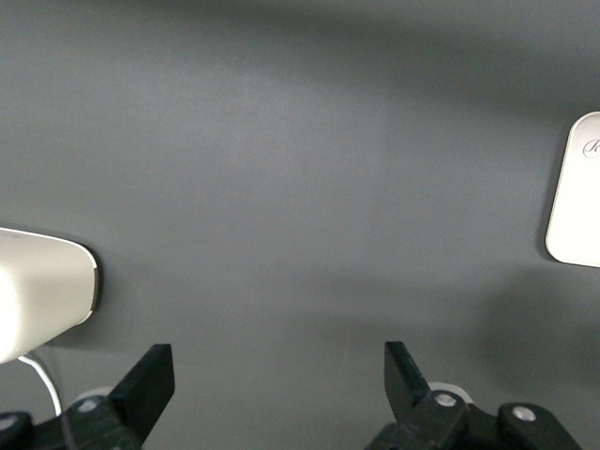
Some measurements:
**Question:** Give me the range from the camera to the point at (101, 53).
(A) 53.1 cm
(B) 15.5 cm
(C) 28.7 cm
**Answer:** (A) 53.1 cm

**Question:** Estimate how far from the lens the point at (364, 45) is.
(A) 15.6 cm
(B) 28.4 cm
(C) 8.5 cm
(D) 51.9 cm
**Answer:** (D) 51.9 cm

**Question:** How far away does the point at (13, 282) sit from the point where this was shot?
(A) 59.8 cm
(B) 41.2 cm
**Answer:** (B) 41.2 cm

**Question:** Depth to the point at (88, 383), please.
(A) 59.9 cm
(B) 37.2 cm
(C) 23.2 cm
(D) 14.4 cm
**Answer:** (A) 59.9 cm

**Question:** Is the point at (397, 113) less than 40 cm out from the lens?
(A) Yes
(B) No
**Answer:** (B) No

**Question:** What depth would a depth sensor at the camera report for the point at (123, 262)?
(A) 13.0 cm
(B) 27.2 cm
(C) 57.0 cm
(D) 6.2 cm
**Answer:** (C) 57.0 cm

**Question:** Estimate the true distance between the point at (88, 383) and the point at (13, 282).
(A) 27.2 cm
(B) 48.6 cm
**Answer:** (A) 27.2 cm

